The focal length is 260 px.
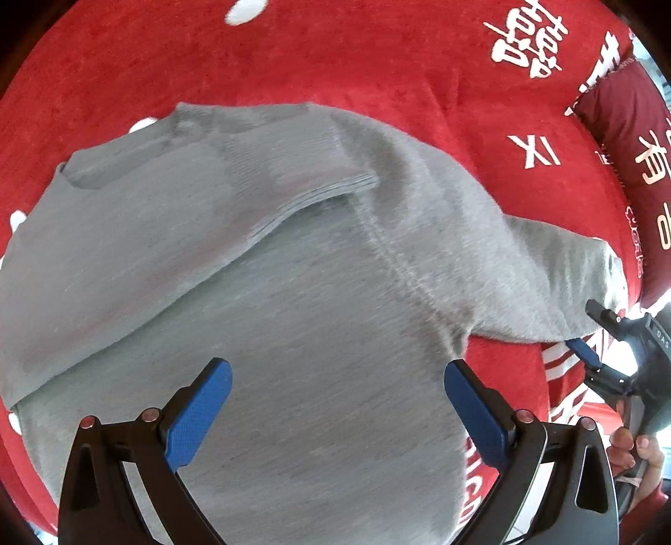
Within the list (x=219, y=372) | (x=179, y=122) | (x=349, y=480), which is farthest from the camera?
(x=179, y=122)

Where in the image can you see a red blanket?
[335, 55]

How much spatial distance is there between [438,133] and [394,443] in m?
0.241

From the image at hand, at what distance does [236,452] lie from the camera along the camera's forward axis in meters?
0.103

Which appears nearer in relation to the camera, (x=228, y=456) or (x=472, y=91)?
(x=228, y=456)

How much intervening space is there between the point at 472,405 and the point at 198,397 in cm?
9.4

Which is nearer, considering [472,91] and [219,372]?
[219,372]

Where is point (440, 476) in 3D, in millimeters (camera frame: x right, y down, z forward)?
(64, 119, 115)

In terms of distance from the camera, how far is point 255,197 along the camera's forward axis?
14.0cm

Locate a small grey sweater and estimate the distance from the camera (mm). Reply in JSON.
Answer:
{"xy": [293, 294], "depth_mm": 128}

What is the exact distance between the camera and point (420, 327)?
137 mm

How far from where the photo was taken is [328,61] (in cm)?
13.4

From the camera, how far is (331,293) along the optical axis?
0.132 metres

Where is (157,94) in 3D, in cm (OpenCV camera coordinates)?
(-13.8, -14.4, 12.3)

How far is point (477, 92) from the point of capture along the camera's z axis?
0.184 m

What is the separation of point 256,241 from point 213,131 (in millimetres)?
95

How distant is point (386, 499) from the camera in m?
0.107

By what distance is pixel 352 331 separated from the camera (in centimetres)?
12.9

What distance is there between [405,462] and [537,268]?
18.5 cm

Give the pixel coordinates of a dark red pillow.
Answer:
(629, 138)
